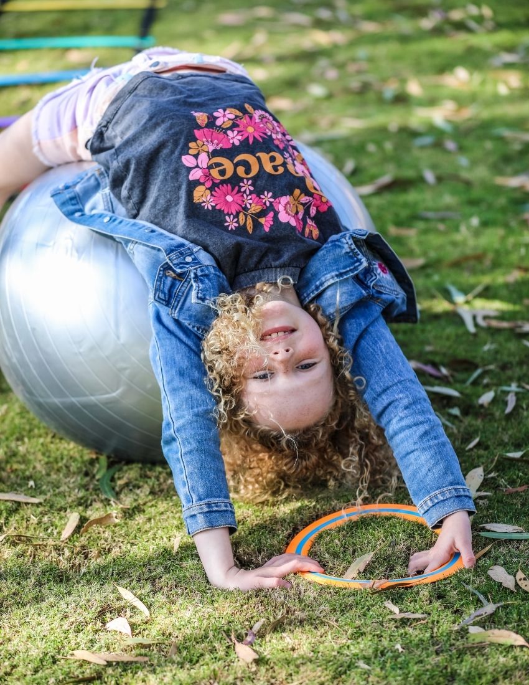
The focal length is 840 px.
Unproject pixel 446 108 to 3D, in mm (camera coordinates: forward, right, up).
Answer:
(7973, 1732, 2230)

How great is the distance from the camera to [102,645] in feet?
8.61

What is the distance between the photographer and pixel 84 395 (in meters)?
3.38

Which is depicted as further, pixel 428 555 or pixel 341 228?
pixel 341 228

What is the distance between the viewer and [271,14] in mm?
10492

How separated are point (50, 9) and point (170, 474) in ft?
25.2

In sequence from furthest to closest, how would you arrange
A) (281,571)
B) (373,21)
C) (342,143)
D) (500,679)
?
(373,21), (342,143), (281,571), (500,679)

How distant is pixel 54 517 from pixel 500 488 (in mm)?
1785

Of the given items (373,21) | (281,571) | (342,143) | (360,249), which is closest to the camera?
(281,571)

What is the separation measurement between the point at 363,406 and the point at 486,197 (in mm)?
3573

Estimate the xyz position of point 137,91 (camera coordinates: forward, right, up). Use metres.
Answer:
(3.66, -0.56, 1.09)

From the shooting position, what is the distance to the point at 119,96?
3.69 metres

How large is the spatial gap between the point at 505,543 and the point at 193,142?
1.93m

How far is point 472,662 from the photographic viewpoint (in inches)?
95.2

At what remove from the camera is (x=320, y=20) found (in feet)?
33.9

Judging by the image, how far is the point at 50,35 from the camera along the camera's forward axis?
951 centimetres

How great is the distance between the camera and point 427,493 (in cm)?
288

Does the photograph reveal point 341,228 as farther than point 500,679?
Yes

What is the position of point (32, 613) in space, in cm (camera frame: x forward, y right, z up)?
(279, -77, -90)

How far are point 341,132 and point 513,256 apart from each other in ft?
8.55

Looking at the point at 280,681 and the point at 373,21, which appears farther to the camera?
the point at 373,21

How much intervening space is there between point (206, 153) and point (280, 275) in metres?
0.59

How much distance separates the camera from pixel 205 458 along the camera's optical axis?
285 centimetres
